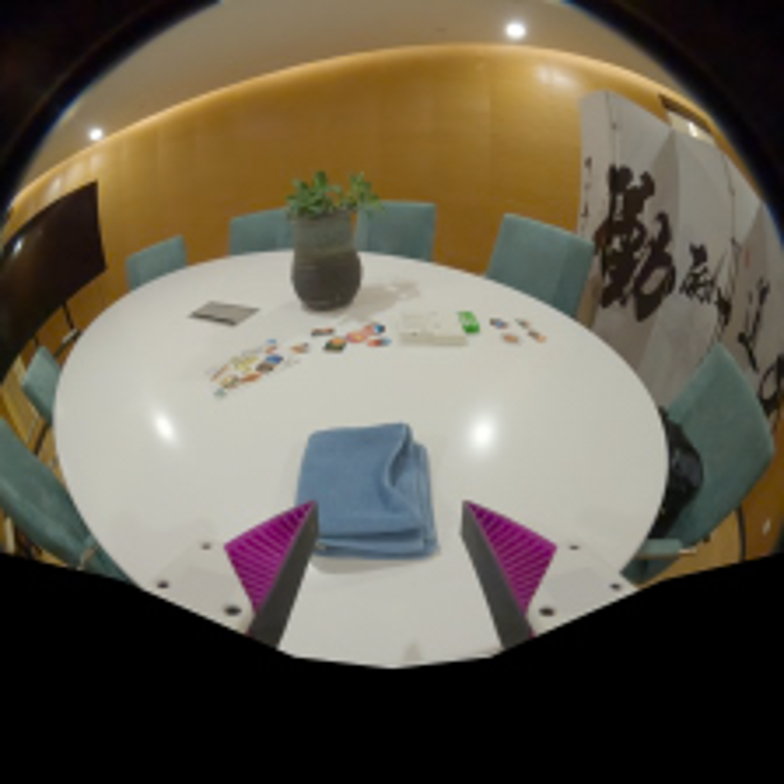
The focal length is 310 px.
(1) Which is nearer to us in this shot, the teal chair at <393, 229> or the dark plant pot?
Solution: the dark plant pot
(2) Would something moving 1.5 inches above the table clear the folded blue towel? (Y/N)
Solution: N
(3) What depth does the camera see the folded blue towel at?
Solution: 15.0 inches
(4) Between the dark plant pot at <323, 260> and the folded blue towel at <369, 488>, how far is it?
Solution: 23.6 inches
